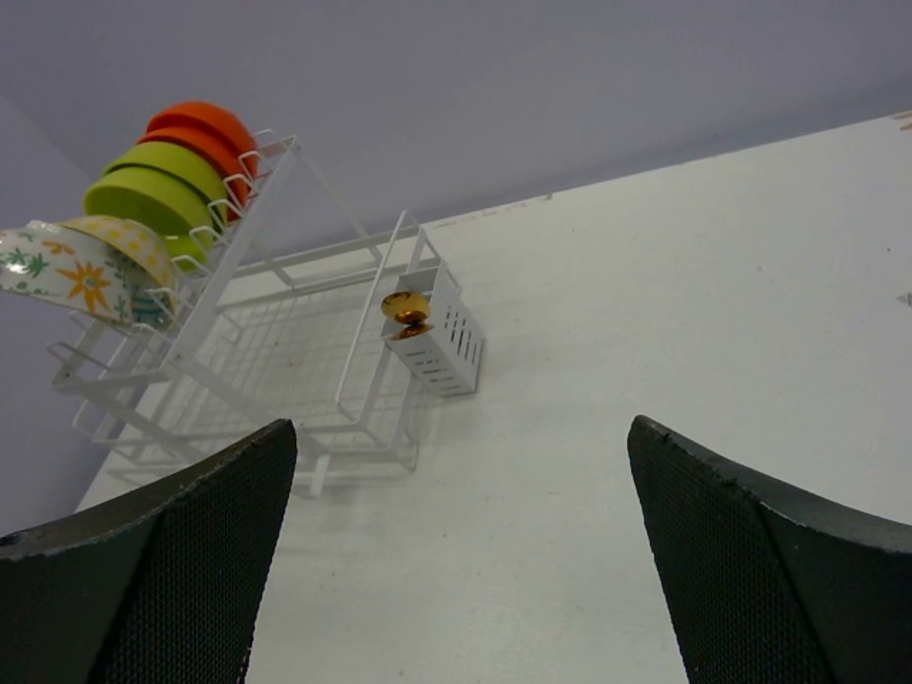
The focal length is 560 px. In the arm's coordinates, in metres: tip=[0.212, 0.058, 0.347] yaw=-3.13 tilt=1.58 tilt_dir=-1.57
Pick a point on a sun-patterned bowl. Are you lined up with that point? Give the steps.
Sun-patterned bowl: at (54, 264)
Going straight down, the gripper lands at: (674, 664)
Error right in the picture ≈ -0.309 m
Error up in the picture ≈ 0.210 m
Picture right, in the arm's axes = (cos(yaw), sin(yaw)) = (cos(-3.13), sin(-3.13)) = (-1.000, -0.012)
Picture up, in the arm's axes = (-sin(yaw), cos(yaw)) = (0.012, -1.000)
Move = error right × picture right + error up × picture up = -0.309 × (-1.000, -0.012) + 0.210 × (0.012, -1.000) = (0.312, -0.206) m
Goal = tip + move = (0.212, 0.058) + (0.312, -0.206) = (0.524, -0.148) m
Distance to move = √(0.312² + (-0.206)²) = 0.374 m
Lined up (within 0.02 m)? 0.374 ≥ 0.02, so no
